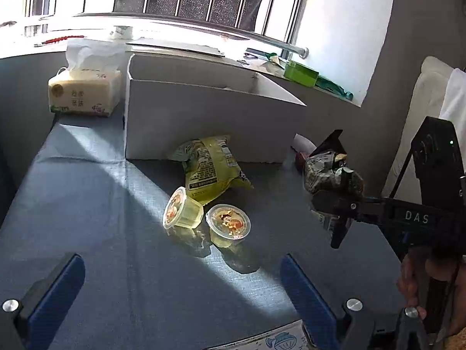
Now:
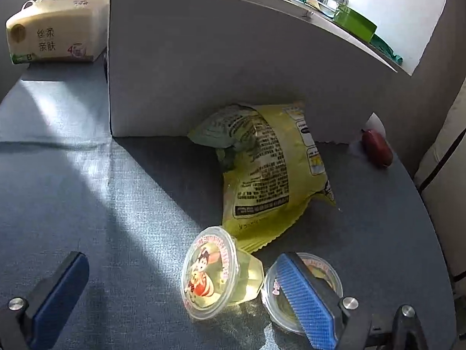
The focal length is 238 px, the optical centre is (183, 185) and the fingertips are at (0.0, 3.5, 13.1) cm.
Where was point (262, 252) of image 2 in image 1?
[206, 205]
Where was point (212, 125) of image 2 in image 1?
[178, 149]
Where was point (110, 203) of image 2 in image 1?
[126, 186]
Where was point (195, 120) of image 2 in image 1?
[171, 149]
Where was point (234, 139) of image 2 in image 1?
[189, 154]
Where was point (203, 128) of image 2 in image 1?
[174, 151]
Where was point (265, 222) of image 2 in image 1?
[206, 193]
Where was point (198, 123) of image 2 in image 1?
[173, 151]
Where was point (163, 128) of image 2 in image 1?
[154, 153]
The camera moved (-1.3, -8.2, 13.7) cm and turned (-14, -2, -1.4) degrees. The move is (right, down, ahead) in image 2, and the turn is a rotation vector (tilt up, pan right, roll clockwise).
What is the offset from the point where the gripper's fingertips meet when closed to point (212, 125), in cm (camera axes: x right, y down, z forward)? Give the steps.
In image 1: (178, 149)
Lens distortion: small
With the camera's turn undone = (178, 149) rotated by (14, 2, 1.4) degrees = (188, 86)
Shift in y = 86 - 125 = -39 px
Pixels from centre = 86 - 185 = -99 px
Depth = (focal length · move down - pixels from centre · move ahead) / shift = (238 · (-8.2) - (-99) · 13.7) / (-39) = (-1951.6 - (-1356.3)) / (-39) = -595.3 / (-39) = 15.3 cm
Right of the camera = (x - centre x) · depth / focal length = (212 - 183) · 15.3 / 238 = 1.9 cm
Down from the camera = (y - centre y) · depth / focal length = (125 - 185) · 15.3 / 238 = -3.9 cm
Offset = (right, down, depth) - fingertips = (1.9, -3.9, 15.3) - (0.0, 3.5, 13.1) = (1.9, -7.4, 2.2) cm
Would the fingertips close on that exact spot? no
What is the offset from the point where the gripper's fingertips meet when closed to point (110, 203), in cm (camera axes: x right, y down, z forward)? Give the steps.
In image 1: (126, 186)
Lens distortion: small
With the camera's turn undone = (126, 186) rotated by (14, 2, 1.4) degrees = (134, 126)
Shift in y = 126 - 203 = -77 px
Pixels from centre = 126 - 185 = -59 px
Depth = (focal length · move down - pixels from centre · move ahead) / shift = (238 · (-8.2) - (-59) · 13.7) / (-77) = (-1951.6 - (-808.3)) / (-77) = -1143.3 / (-77) = 14.8 cm
Right of the camera ≈ -4.8 cm
Down from the camera ≈ 1.1 cm
Offset = (right, down, depth) - fingertips = (-4.8, 1.1, 14.8) - (0.0, 3.5, 13.1) = (-4.8, -2.4, 1.7) cm
Would the fingertips close on that exact spot? no
